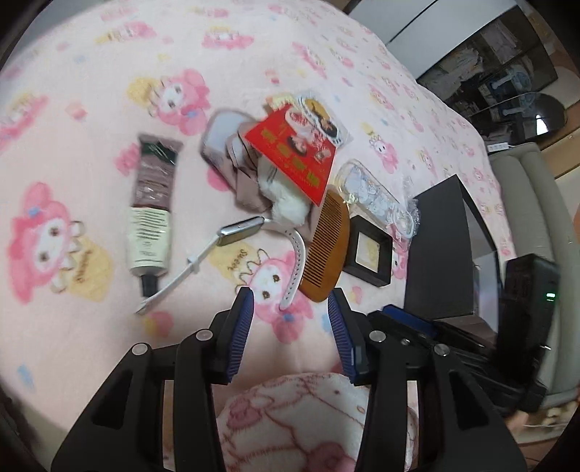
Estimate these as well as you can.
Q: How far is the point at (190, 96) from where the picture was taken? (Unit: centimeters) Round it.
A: I'd say 19 centimeters.
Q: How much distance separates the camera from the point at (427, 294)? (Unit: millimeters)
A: Its depth is about 260 millimeters.
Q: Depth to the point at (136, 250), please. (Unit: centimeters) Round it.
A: About 14 centimeters.
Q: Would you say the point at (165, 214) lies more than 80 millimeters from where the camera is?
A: yep
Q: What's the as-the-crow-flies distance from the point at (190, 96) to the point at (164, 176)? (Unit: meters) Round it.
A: That's roughly 0.11 meters.
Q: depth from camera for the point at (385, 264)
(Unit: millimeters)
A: Its depth is about 271 millimeters.
